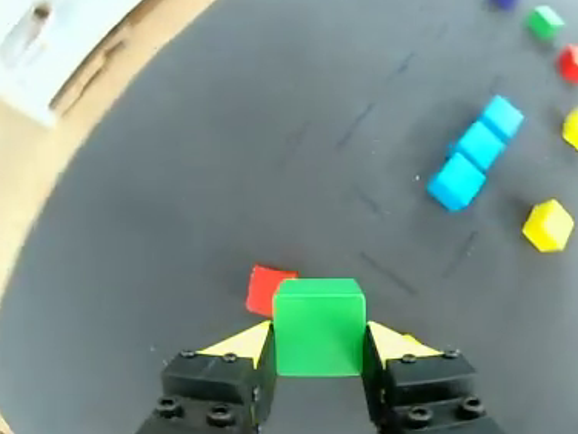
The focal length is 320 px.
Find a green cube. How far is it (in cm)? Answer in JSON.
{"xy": [318, 323], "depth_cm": 10.3}
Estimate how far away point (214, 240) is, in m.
0.249
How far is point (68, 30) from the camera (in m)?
0.985
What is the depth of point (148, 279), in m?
0.243
